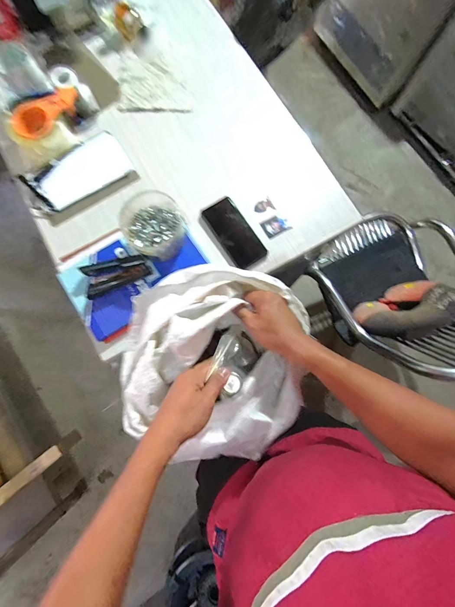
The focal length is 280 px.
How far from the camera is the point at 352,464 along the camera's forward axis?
0.339 meters

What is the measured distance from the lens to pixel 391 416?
0.362m

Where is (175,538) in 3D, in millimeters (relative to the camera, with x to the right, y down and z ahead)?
(-239, 1075, 1280)

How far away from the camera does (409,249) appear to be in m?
1.144

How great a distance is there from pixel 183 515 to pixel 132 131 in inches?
61.27

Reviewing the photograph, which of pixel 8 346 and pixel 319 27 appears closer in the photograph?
pixel 8 346

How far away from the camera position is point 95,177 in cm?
65.3

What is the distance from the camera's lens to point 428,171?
162.0cm

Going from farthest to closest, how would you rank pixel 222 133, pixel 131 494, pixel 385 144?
pixel 385 144 > pixel 222 133 > pixel 131 494

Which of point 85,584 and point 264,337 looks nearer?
point 85,584

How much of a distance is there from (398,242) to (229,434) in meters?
1.096

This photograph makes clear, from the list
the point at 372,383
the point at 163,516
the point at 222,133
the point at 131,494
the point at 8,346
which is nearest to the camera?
the point at 131,494

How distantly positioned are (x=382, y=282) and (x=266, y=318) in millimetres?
939

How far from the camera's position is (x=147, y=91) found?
2.284ft

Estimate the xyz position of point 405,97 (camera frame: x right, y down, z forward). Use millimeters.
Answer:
(987, -1141, 1552)

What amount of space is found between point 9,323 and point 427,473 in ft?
5.962

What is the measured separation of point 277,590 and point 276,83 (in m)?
2.469

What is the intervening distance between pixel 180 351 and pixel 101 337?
0.687ft

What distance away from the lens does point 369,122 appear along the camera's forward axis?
5.521 feet

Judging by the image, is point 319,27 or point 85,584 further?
point 319,27

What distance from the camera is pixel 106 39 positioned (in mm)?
736

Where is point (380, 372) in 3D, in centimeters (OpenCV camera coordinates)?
(76.0, 34.1, 138.8)

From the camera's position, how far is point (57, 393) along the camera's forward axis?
1430 millimetres
